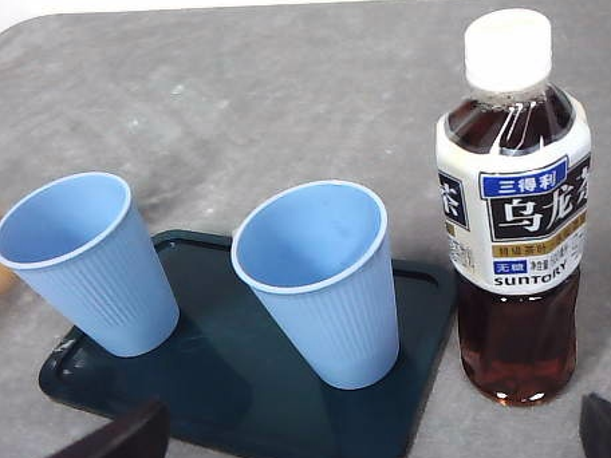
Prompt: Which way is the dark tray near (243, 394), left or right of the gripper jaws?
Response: left

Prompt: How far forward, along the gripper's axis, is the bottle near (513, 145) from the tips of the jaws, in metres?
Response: 0.117 metres

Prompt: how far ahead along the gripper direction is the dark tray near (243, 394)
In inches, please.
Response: 8.6 inches

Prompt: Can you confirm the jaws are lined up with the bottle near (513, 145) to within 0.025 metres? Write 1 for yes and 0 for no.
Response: 0

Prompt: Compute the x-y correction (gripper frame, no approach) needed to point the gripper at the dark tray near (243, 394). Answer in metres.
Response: left: 0.082 metres / down: 0.135 metres

